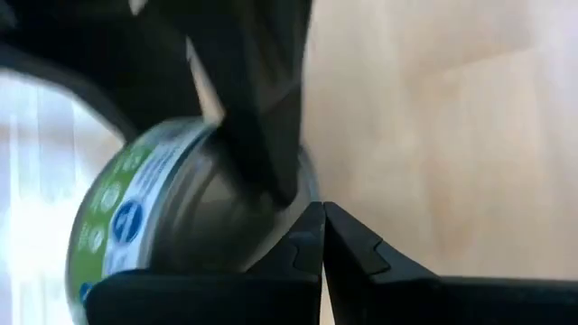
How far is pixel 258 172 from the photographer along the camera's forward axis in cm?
7.8

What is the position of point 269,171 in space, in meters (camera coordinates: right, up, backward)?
(-0.006, -0.001, -0.076)

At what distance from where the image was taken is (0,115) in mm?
262

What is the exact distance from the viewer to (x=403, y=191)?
0.120 meters

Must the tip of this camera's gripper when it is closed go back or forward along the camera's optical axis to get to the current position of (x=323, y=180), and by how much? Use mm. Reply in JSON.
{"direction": "forward", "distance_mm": 25}

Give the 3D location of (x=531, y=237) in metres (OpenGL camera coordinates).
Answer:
(0.085, -0.026, -0.102)

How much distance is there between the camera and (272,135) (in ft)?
0.224

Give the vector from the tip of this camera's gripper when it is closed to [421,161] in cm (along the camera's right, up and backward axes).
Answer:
(4.3, 2.1, -0.9)

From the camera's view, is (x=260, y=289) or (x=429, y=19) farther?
(x=429, y=19)

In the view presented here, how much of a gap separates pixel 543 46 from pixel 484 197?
58 mm

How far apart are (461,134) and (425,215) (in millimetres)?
35

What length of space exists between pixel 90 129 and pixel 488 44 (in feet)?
0.790

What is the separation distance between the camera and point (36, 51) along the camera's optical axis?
0.222 feet

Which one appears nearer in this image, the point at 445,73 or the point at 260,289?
the point at 260,289

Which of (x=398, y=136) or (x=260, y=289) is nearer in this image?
(x=260, y=289)

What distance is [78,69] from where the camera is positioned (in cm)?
7.2

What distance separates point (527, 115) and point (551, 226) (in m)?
0.040

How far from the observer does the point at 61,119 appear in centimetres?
22.3

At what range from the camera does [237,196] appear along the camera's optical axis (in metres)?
0.079

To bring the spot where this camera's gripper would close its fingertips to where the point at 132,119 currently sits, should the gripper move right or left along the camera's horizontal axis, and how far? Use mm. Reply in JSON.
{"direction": "left", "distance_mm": 55}

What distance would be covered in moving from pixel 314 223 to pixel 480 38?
0.320 feet

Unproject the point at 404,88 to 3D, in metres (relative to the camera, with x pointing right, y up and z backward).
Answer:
(0.047, 0.032, -0.123)

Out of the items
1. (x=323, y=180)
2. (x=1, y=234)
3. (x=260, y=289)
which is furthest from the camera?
(x=1, y=234)

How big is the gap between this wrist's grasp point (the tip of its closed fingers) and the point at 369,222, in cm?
2.9

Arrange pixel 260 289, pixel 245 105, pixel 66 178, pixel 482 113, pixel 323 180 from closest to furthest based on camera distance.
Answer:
pixel 260 289 → pixel 245 105 → pixel 482 113 → pixel 323 180 → pixel 66 178

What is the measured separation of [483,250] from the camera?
4.24 inches
